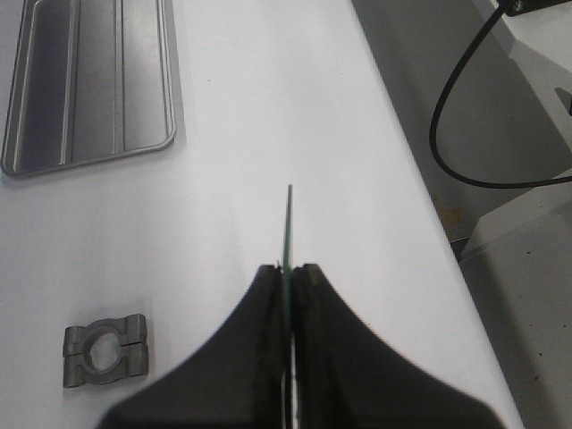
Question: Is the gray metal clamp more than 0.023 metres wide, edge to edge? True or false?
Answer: True.

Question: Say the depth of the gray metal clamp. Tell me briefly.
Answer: Roughly 0.288 metres from the viewpoint.

